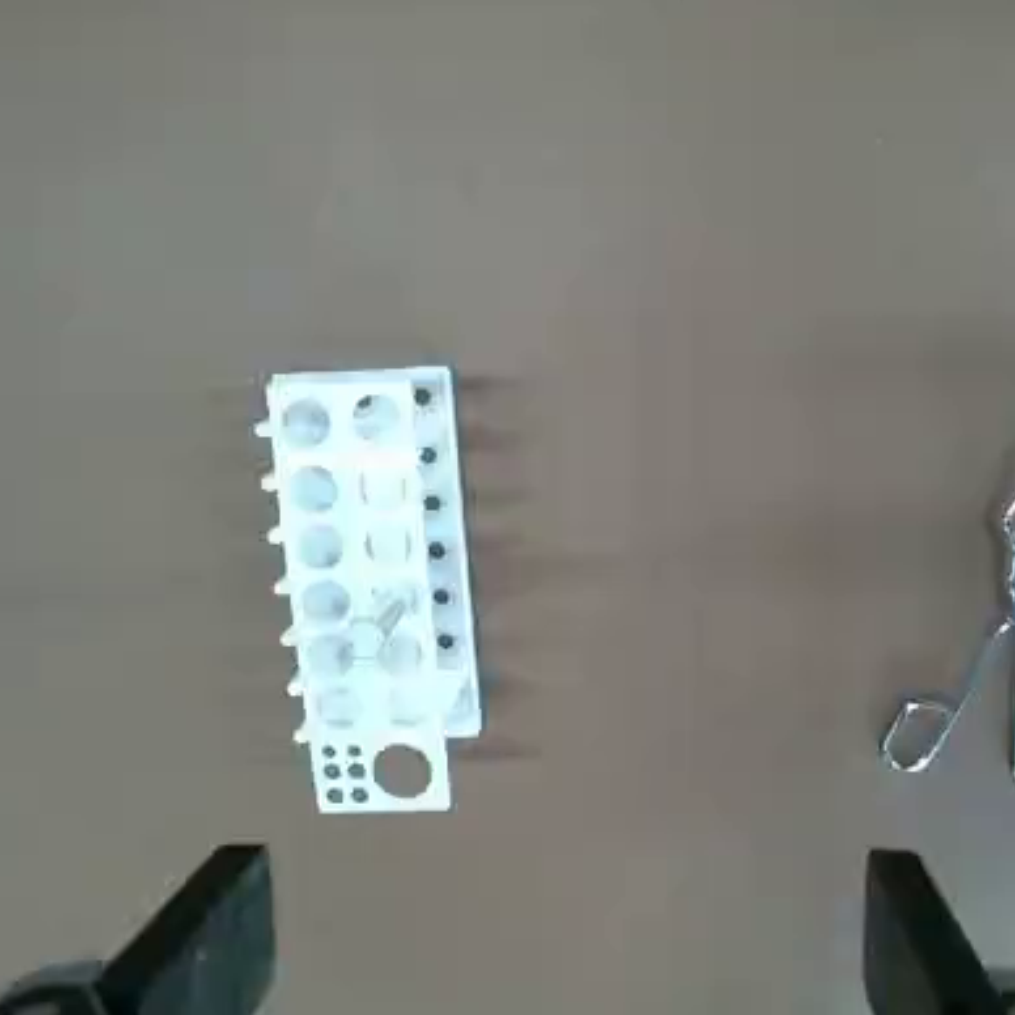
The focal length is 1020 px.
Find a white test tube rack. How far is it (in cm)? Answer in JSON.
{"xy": [370, 587], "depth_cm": 50.0}
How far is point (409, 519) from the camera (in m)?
0.500
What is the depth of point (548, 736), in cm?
61.8
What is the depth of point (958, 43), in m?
0.519
